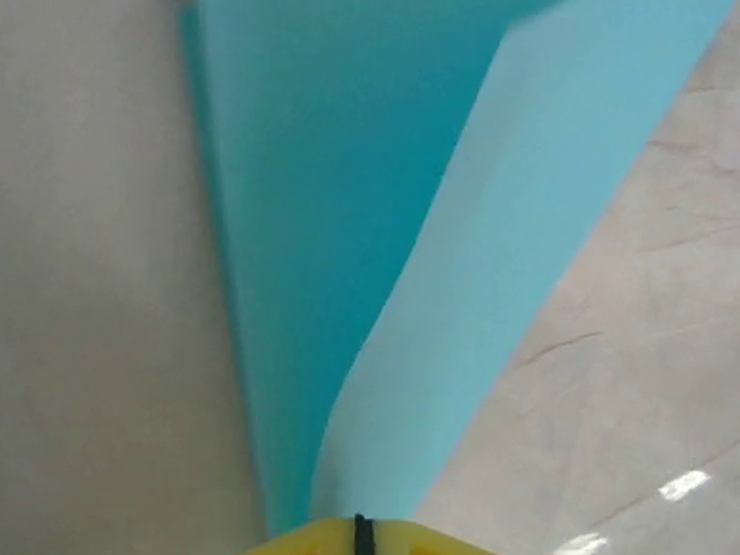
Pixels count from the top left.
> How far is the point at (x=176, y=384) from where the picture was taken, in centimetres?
9.4 cm.
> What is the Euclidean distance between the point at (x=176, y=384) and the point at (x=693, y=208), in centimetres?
10.0 cm.
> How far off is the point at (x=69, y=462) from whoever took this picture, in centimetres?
8.9 cm.
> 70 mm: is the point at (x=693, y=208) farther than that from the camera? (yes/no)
Yes.
